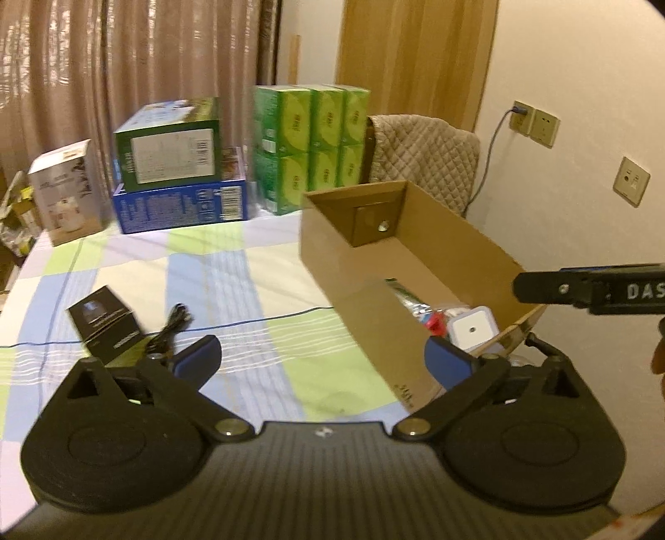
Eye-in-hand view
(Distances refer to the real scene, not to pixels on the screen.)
1. The point at (339, 326) is how far from the point at (503, 344)?
around 0.229 m
2. the point at (339, 326) vs the point at (503, 344), which is further away
the point at (339, 326)
3. whats closer to the camera the point at (259, 153) or the point at (164, 39)
the point at (259, 153)
4. Quick one: depth of the point at (475, 154)?
around 0.873 m
5. From the camera, how far is the point at (324, 239)?
around 0.428 m
